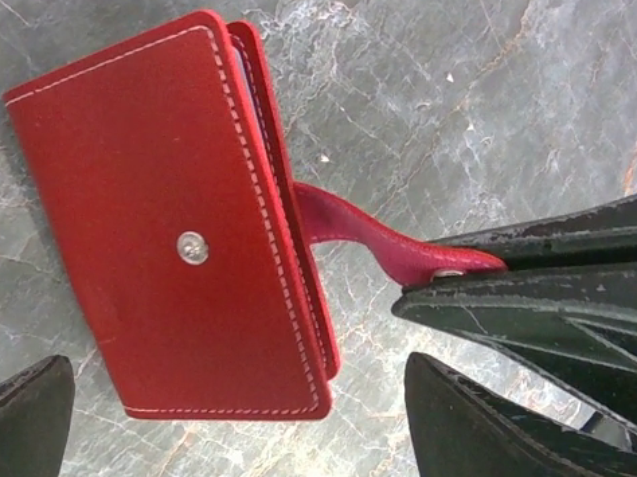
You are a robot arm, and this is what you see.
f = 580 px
distance from camera to the card holder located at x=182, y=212 - 15.2 cm
sideways alignment to the card holder - 1.4 cm left
